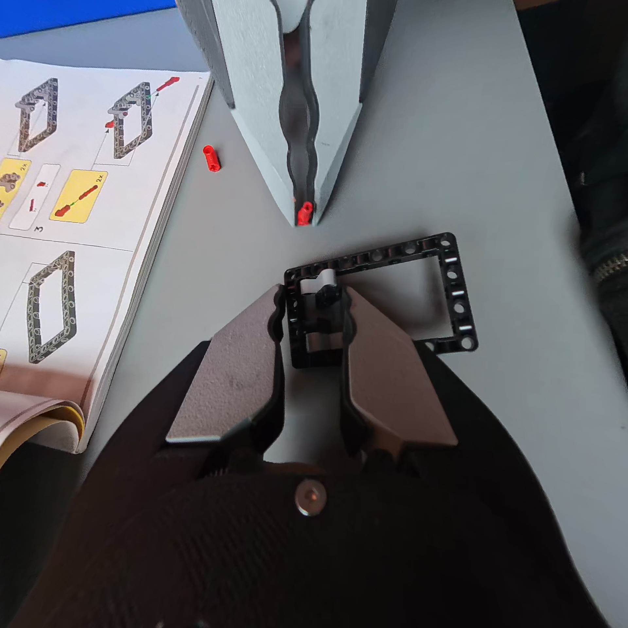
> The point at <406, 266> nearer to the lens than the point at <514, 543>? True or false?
false
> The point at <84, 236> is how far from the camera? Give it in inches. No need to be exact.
~7 in
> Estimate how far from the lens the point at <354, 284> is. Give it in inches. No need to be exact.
~6 in
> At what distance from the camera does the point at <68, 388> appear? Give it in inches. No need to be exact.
~6 in
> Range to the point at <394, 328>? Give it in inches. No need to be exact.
~4 in
